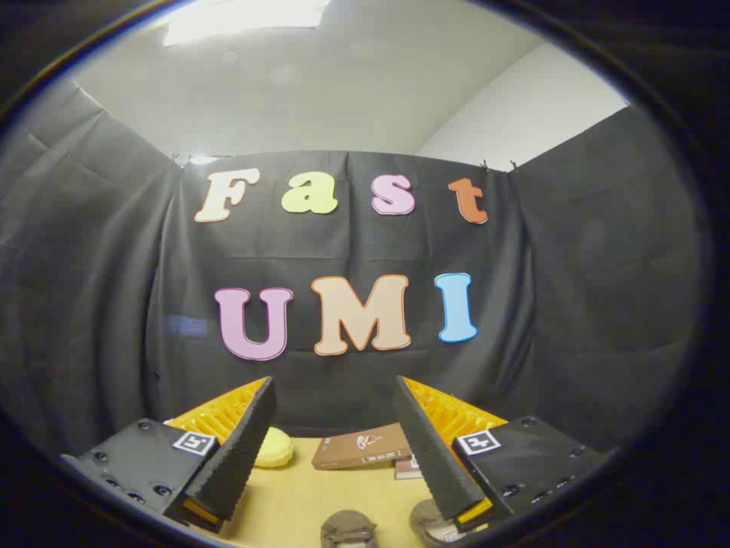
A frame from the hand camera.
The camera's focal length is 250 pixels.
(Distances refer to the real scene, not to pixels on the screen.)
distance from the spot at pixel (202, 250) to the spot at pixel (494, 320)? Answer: Looks like 129.4 cm.
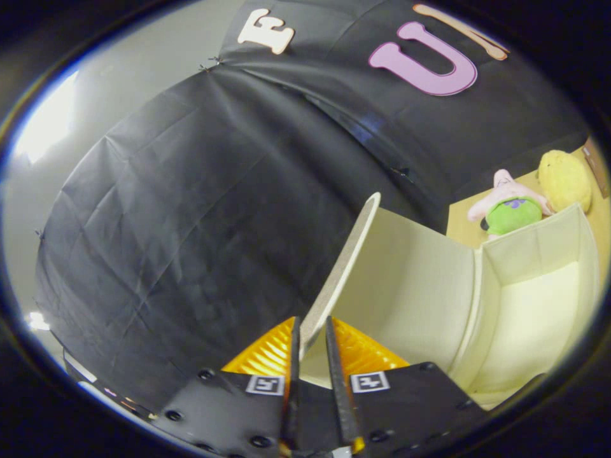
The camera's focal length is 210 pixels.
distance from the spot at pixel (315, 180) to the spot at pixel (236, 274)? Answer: Looks like 40.5 cm.
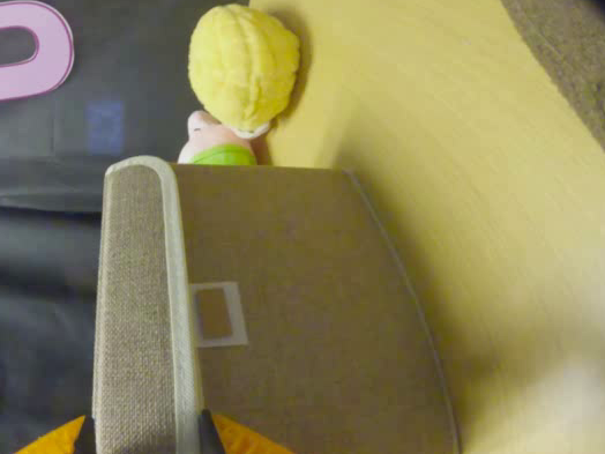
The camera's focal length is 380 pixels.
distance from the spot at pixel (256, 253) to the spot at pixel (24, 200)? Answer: Looks like 89.2 cm.
